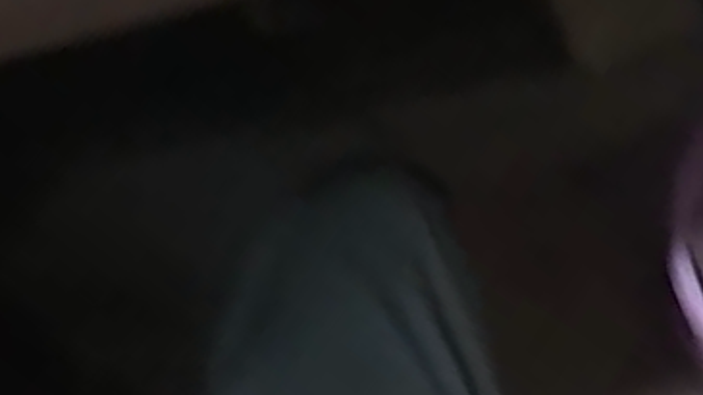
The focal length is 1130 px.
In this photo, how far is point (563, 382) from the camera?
1009 mm

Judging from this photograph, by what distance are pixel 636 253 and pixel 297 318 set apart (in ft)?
1.726

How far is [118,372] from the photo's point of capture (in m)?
1.047

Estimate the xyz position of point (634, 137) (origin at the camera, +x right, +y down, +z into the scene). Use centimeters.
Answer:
(24.7, -5.2, 96.4)

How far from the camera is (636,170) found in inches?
38.13

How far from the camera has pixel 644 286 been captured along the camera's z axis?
978mm

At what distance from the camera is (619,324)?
3.242ft

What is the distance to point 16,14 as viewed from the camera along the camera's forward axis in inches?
18.64

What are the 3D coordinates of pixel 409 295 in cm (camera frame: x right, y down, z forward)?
(2.7, 4.4, 51.1)

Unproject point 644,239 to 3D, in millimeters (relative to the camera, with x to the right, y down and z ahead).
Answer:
(258, 38, 974)

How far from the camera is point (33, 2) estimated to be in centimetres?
47.0

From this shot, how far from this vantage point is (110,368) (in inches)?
41.09

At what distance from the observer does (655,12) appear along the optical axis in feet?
3.050

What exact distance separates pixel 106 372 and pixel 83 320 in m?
0.058
